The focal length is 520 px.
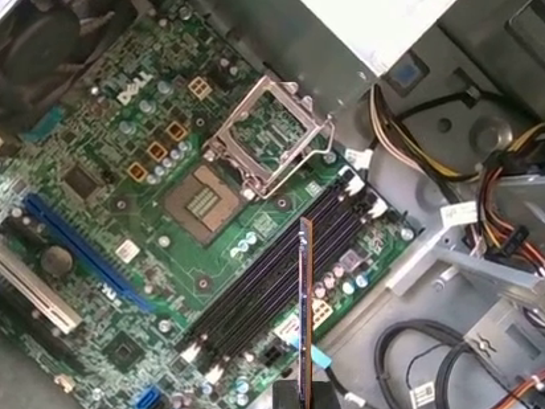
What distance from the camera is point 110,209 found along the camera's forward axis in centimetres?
34.4

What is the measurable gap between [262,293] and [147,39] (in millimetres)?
181

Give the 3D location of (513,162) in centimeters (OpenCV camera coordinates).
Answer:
(13.2, -2.3, 28.7)

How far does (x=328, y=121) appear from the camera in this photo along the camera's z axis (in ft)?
1.049

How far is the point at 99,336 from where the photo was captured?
1.133 feet

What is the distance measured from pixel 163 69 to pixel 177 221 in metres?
0.099

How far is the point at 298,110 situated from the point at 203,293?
0.134m

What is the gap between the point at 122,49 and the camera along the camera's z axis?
343 mm

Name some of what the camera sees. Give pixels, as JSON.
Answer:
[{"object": "ram", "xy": [306, 311]}]

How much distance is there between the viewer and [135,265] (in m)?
0.345

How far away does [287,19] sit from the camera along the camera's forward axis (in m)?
0.236

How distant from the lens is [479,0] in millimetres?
302

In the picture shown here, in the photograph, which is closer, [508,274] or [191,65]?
[508,274]

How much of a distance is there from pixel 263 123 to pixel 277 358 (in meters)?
0.153

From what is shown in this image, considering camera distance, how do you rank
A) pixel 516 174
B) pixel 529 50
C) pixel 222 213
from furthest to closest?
pixel 222 213
pixel 516 174
pixel 529 50

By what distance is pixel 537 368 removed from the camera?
1.012 ft

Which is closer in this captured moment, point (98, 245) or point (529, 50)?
point (529, 50)

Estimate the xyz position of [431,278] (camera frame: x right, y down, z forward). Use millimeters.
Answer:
(111, 52, 362)
